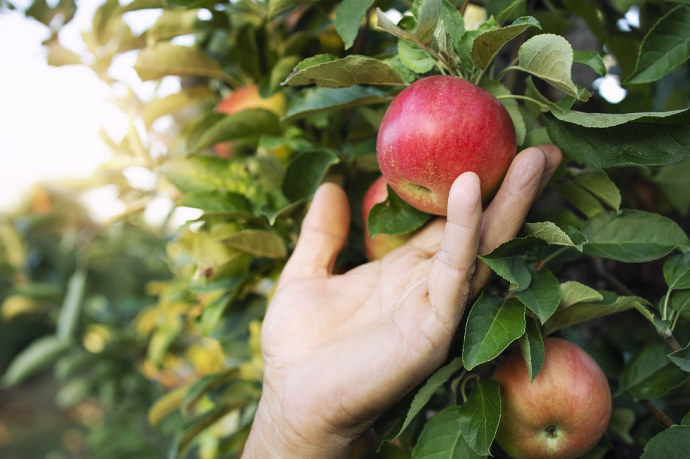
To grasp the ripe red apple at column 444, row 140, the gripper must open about 6.9 centimetres.
